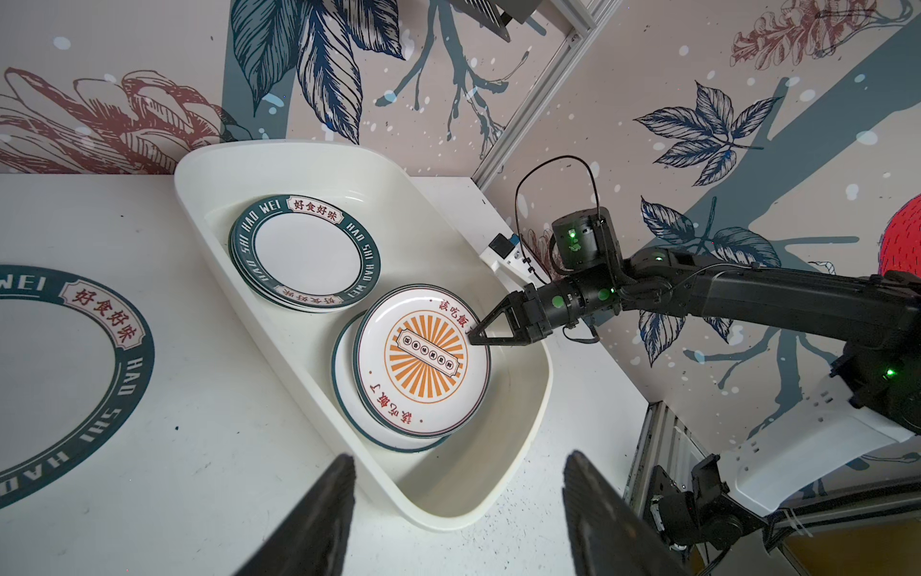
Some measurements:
how far in front of the tool tip is the plate at column 420, row 368, along the approach
Around 26.5 centimetres forward.
Relative to the gripper, how far over to the left or right is the plate at column 420, row 368?
Close to 4.5 centimetres left.
